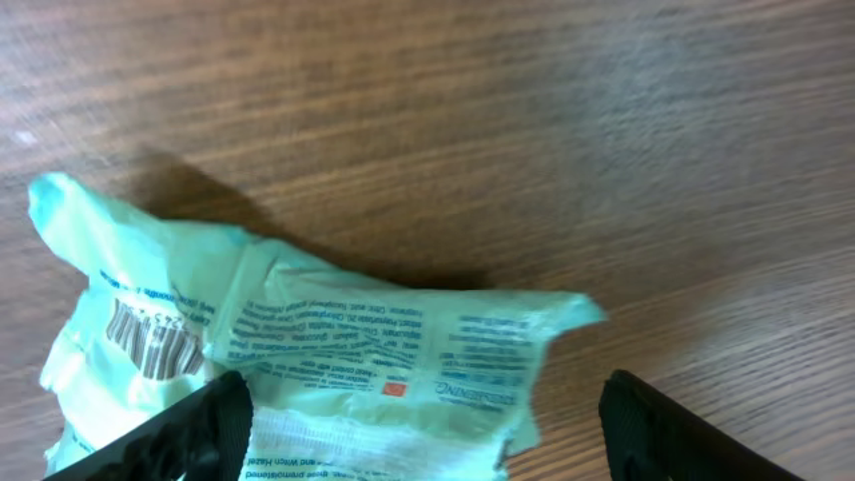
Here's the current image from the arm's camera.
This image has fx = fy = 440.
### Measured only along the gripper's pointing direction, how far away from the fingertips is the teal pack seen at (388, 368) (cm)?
Approximately 0.9 centimetres.

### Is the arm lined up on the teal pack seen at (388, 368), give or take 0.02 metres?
Yes.

